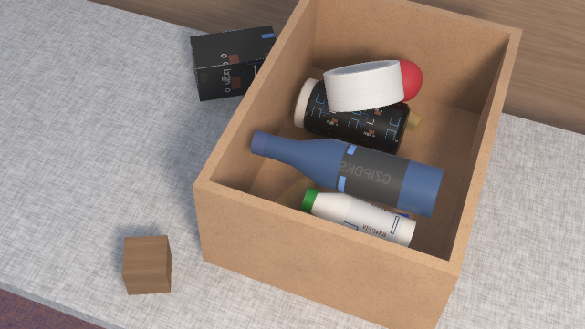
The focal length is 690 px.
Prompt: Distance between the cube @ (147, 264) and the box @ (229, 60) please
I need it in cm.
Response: distance from the cube @ (147, 264) to the box @ (229, 60) is roughly 34.4 cm

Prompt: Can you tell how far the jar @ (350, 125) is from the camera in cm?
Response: The camera is separated from the jar @ (350, 125) by 96.8 cm.

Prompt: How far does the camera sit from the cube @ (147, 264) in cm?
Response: The camera sees the cube @ (147, 264) at a depth of 83.9 cm.

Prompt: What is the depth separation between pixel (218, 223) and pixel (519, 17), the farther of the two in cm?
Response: Pixel (519, 17) is farther from the camera than pixel (218, 223) by 35.3 cm.

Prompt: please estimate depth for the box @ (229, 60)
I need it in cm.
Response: Looking through the camera, the box @ (229, 60) is about 102.5 cm away.

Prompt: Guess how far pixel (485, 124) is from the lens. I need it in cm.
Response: Pixel (485, 124) sits 84.7 cm from the camera.

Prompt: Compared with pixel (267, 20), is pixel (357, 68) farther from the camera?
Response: no

